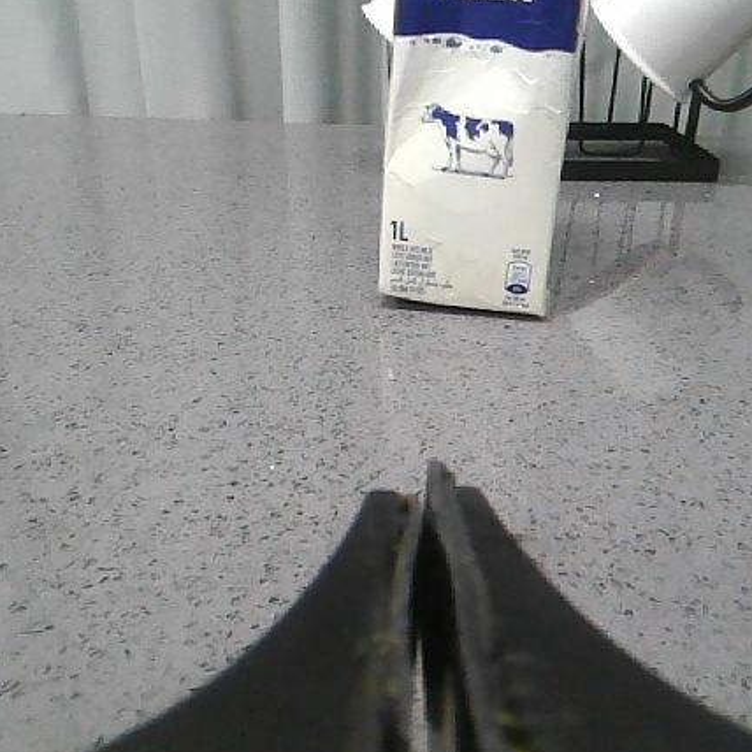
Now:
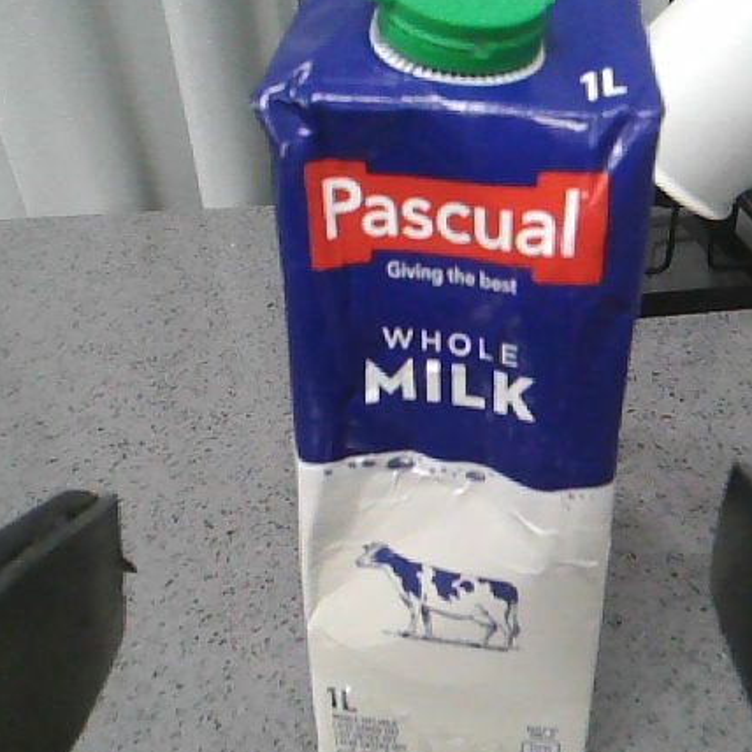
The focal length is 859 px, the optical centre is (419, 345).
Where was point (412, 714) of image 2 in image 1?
[442, 240]
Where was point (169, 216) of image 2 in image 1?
[257, 124]
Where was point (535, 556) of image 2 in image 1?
[525, 100]
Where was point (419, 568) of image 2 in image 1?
[457, 118]
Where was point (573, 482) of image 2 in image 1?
[551, 45]
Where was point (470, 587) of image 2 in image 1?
[486, 128]
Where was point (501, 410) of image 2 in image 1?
out of view
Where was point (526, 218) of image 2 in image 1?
out of view
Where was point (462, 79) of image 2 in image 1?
out of view
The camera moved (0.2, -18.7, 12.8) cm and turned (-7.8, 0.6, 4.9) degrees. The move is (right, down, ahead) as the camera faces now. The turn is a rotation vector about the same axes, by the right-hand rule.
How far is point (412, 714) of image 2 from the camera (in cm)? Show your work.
Match in image 1: (442, 240)
Lens distortion: small
Corrected for the turn = (442, 240) rotated by (7.8, -0.6, -4.9) degrees = (419, 117)
Shift in y = 117 - 714 = -597 px
Pixels from centre = 117 - 345 = -228 px
Depth = (focal length * move down - pixels from centre * move ahead) / shift = (859 * (-18.7) - (-228) * 12.8) / (-597) = (-16063.3 - (-2918.4)) / (-597) = -13144.9 / (-597) = 22.0 cm
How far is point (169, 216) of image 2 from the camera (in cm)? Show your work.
Match in image 1: (257, 124)
Lens distortion: small
Corrected for the turn = (257, 124) rotated by (7.8, -0.6, -4.9) degrees = (216, 10)
Shift in y = 10 - 216 = -206 px
Pixels from centre = 10 - 345 = -335 px
Depth = (focal length * move down - pixels from centre * move ahead) / shift = (859 * (-18.7) - (-335) * 12.8) / (-206) = (-16063.3 - (-4288)) / (-206) = -11775.3 / (-206) = 57.2 cm
